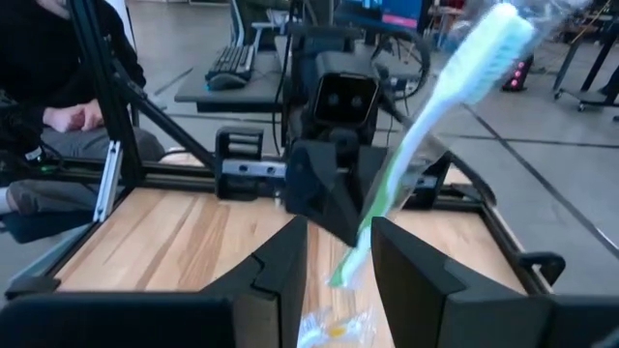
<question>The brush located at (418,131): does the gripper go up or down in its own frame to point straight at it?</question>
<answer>up</answer>
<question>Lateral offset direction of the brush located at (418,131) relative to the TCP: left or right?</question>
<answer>right</answer>
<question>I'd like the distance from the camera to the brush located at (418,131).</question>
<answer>112 mm</answer>
